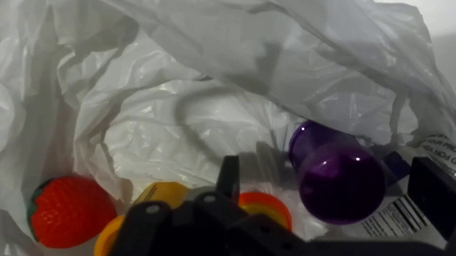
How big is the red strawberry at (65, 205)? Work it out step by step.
Real size ≈ 4.4 cm
Edge pixels: (52, 179), (85, 241)
Size in the image = sqrt((85 - 52)^2 + (241 - 179)^2) = 70 px
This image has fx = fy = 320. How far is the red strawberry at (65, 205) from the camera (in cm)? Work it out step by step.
Depth = focal length * real size / size in the image = 320 * 4.4 / 70 = 20.1 cm
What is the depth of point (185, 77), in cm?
18.4
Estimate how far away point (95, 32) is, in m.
0.166
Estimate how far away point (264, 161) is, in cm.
21.3
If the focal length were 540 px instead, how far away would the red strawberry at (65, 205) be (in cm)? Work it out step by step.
Depth = focal length * real size / size in the image = 540 * 4.4 / 70 = 33.9 cm
